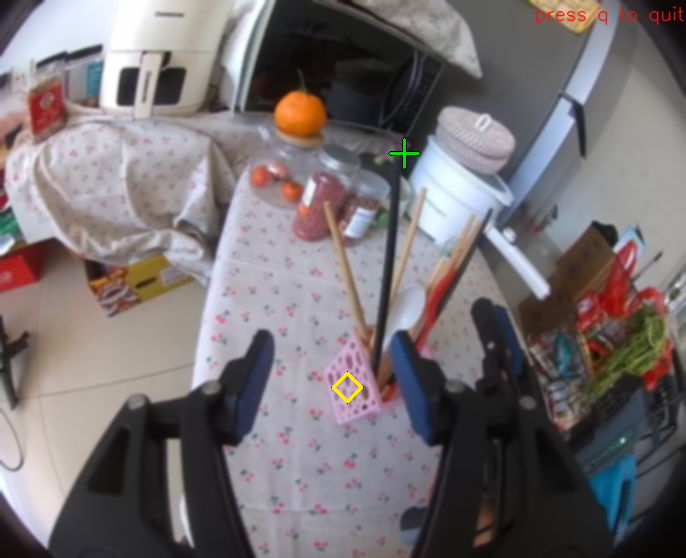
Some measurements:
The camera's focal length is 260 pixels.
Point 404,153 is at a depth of 793 millimeters.
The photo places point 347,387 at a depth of 233 millimeters.
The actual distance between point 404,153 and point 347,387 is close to 784 millimeters.
